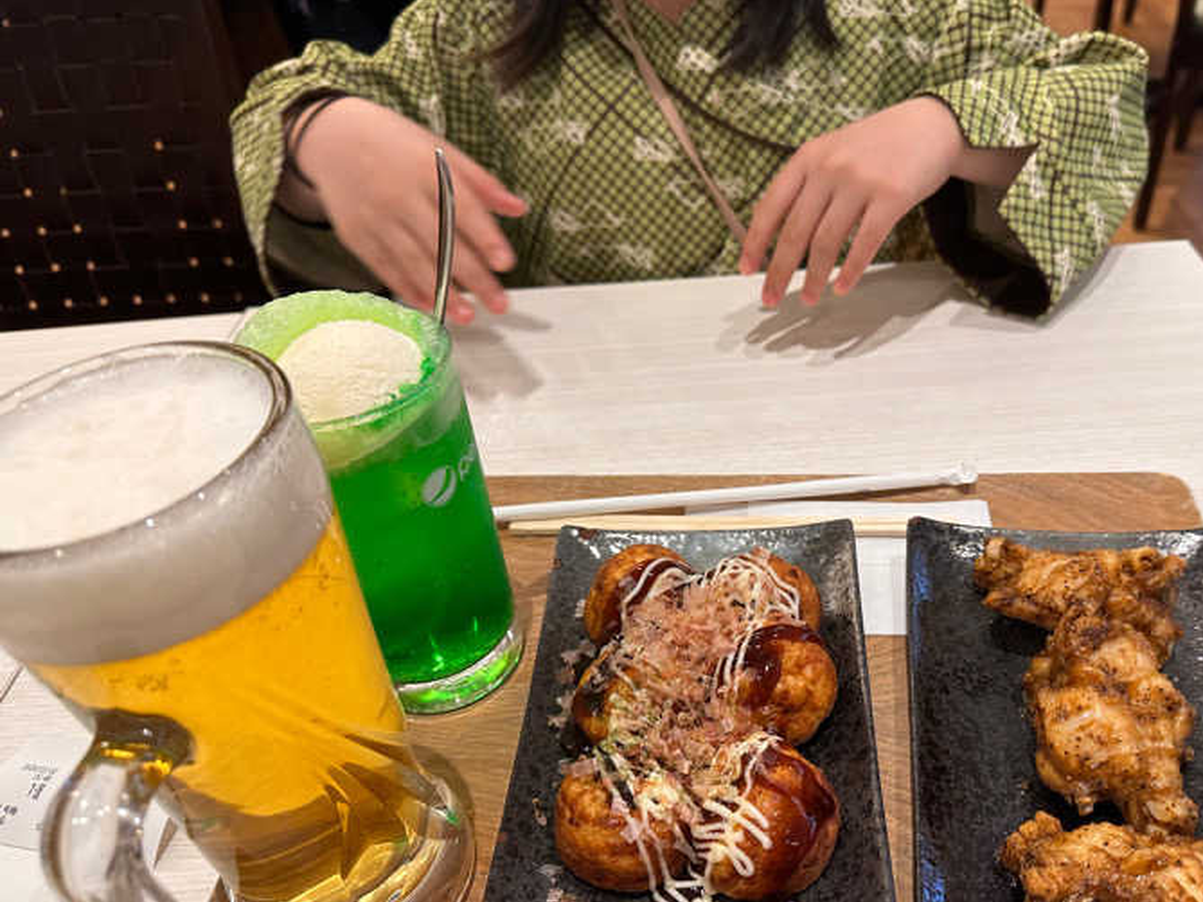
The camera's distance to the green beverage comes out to 42 centimetres.
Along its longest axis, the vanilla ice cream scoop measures 4 centimetres.
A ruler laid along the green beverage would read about 15 centimetres.
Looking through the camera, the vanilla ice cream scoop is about 40 centimetres away.
